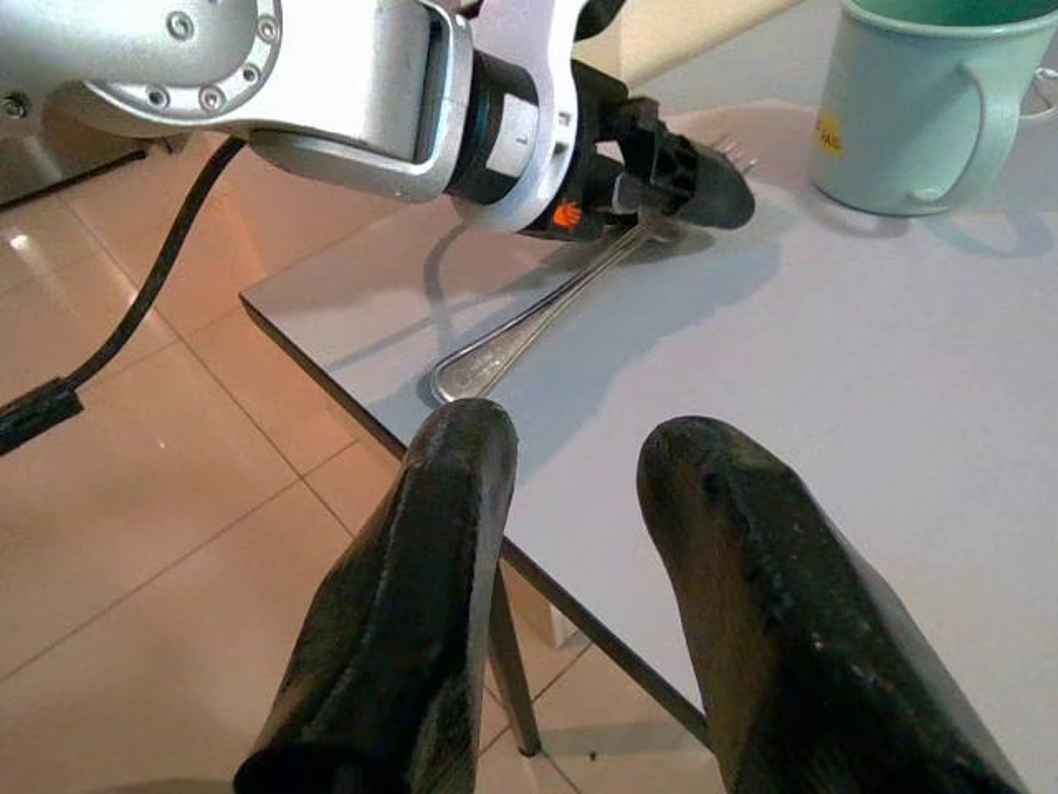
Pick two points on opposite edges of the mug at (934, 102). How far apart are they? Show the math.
Physical size ≈ 7.9 cm
Edges: (824, 86), (1020, 115)
Apparent size = sqrt((1020 - 824)^2 + (115 - 86)^2) = 198 px
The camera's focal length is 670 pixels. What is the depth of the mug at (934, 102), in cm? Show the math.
Distance = focal length * physical size / apparent size = 670 * 7.9 / 198 = 26.7 cm
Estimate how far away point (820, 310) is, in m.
0.268
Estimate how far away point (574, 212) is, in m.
0.249
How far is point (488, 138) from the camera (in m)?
0.214
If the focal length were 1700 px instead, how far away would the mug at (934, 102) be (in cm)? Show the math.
Distance = focal length * physical size / apparent size = 1700 * 7.9 / 198 = 67.8 cm
